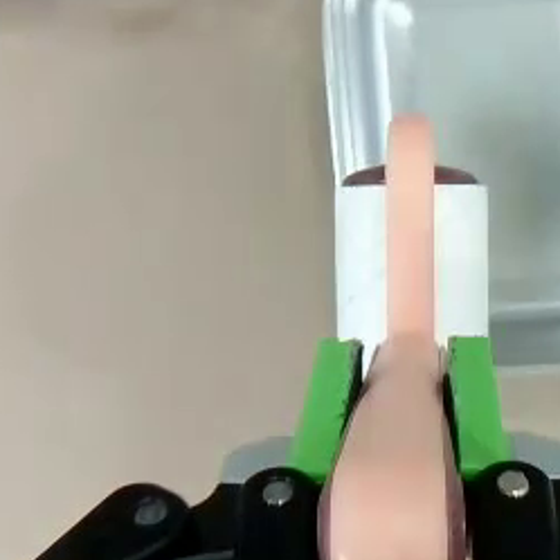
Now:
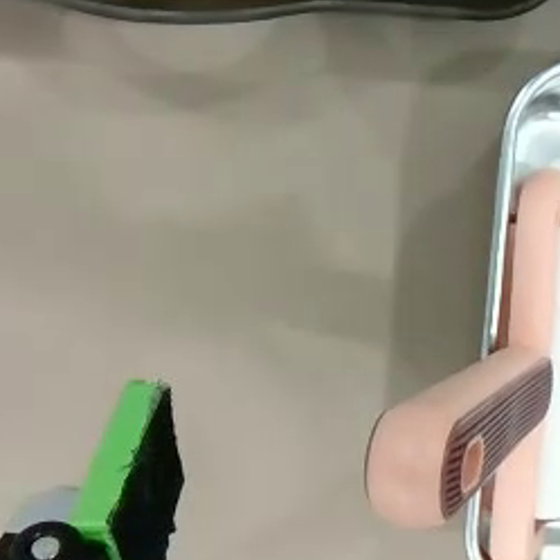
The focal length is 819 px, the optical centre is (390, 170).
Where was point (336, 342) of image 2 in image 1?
[277, 185]
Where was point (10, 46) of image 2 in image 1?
[23, 18]
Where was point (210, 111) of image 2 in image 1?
[161, 32]
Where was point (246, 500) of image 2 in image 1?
[236, 315]
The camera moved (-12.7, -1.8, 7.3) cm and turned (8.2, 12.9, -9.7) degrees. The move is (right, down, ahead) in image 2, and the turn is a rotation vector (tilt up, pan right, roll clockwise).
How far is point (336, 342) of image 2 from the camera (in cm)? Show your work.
In image 1: (277, 185)
Lens distortion: small
With the camera's turn undone = (277, 185) rotated by (-8.2, -12.9, 9.7) degrees = (66, 271)
Shift in x = 66 - 336 = -270 px
Pixels from centre = 66 - 390 = -324 px
Depth = (focal length · move right - pixels from centre · move ahead) / shift = (819 · (-12.7) - (-324) · 7.3) / (-270) = (-10401.3 - (-2365.2)) / (-270) = -8036.1 / (-270) = 29.8 cm
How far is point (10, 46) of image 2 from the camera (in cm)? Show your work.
In image 1: (23, 18)
Lens distortion: too large to triangulate
Depth ≈ 29.7 cm
